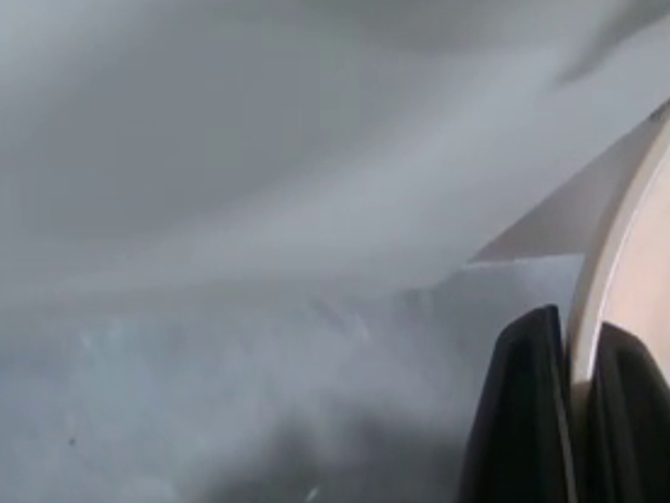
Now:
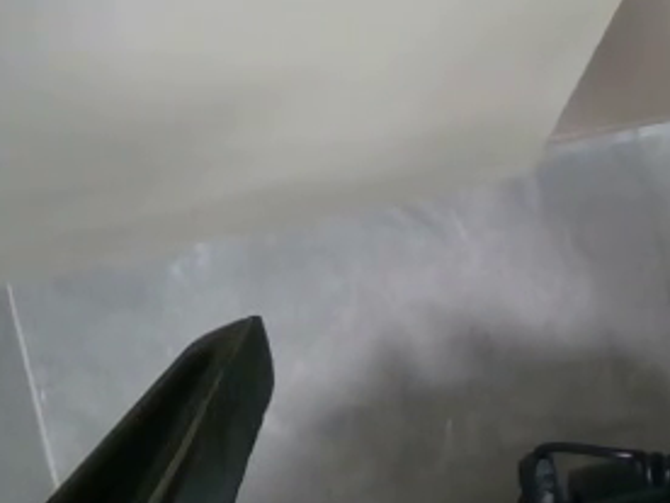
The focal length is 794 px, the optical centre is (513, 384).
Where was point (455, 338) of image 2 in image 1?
[348, 424]
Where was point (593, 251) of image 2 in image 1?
[473, 357]
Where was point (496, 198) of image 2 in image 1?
[394, 303]
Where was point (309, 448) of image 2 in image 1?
out of view
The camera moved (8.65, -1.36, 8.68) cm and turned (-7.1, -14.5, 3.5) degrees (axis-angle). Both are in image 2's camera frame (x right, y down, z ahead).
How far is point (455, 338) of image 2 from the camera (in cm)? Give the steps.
Match in image 1: (348, 424)
Lens distortion: small
Without the rotation = (348, 424) rotated by (7.1, 14.5, -3.5) degrees = (551, 329)
Disparity in x = 551 - 455 = 96 px
Pixels from centre = 551 - 513 = 38 px
Depth = (focal length × move right - pixels from centre × move ahead) / disparity = (794 × 8.65 - 38 × 8.68) / 96 = (6868.1 - 329.84) / 96 = 6538.26 / 96 = 68.1 cm
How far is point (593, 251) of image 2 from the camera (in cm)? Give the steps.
Match in image 1: (473, 357)
Lens distortion: small
Without the rotation = (473, 357) rotated by (7.1, 14.5, -3.5) degrees = (672, 252)
Disparity in x = 672 - 593 = 79 px
Pixels from centre = 672 - 513 = 159 px
Depth = (focal length × move right - pixels from centre × move ahead) / disparity = (794 × 8.65 - 159 × 8.68) / 79 = (6868.1 - 1380.12) / 79 = 5487.98 / 79 = 69.5 cm
